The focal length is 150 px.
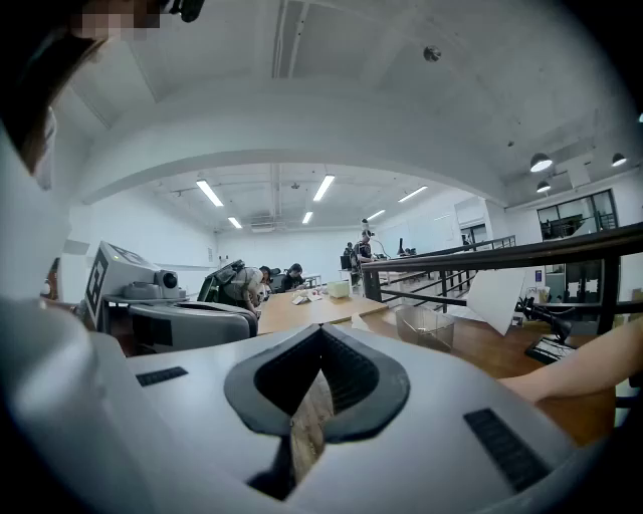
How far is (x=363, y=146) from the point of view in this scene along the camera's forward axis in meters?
1.487

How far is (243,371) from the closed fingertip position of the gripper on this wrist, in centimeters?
6.3

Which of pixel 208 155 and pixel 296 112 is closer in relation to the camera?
pixel 208 155

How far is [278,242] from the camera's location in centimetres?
555.8

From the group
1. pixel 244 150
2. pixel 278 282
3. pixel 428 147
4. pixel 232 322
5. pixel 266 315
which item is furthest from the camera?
pixel 278 282

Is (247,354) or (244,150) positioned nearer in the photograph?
(247,354)

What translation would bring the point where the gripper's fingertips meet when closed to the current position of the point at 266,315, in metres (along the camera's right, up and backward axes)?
(-0.378, -0.385, -0.860)

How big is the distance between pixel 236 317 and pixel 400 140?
245.8cm

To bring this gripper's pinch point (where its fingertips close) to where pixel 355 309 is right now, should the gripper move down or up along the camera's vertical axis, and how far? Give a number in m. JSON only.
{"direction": "down", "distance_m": 0.306}

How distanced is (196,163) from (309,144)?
1.134 meters

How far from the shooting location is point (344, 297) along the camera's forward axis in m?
1.258

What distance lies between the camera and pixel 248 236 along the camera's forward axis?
212.50 inches

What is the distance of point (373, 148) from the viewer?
152.6 cm

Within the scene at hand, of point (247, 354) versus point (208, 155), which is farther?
point (208, 155)

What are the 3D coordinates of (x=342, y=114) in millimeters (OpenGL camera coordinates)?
(221, 1570, -1386)

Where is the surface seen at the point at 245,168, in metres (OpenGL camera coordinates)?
(-1.736, 1.894, -2.967)

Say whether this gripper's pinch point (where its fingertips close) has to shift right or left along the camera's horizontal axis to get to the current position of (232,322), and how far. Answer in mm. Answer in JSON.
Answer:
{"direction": "left", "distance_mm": 53}

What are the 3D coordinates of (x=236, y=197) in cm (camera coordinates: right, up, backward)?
(-257.2, 164.0, -405.7)

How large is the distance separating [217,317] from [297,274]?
2.688 m

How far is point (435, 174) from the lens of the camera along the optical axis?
189.8cm

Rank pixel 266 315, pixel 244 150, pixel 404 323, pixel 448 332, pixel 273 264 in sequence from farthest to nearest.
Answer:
pixel 273 264
pixel 244 150
pixel 266 315
pixel 404 323
pixel 448 332

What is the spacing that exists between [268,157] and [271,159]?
0.142 feet

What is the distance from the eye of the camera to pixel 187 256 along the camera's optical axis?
3.633 meters

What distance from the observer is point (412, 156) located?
171.4cm

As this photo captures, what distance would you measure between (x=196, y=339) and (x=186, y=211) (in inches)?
218.24

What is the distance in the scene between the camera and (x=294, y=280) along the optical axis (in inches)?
108.50

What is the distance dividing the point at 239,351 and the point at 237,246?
613.0cm
